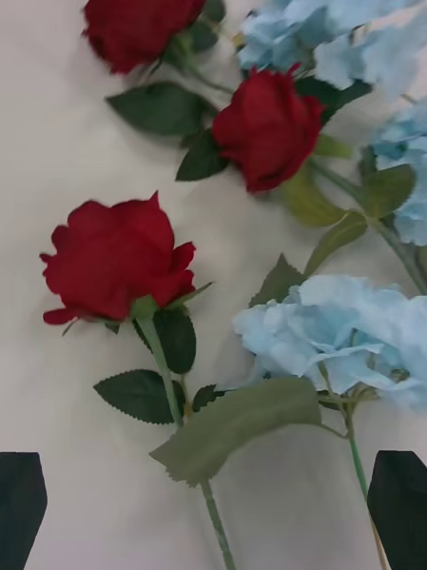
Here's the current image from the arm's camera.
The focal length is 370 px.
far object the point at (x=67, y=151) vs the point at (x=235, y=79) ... the point at (x=235, y=79)
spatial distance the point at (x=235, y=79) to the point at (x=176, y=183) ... 119 millimetres
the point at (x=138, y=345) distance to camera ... 252 millimetres
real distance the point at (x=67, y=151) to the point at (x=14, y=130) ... 37 millimetres
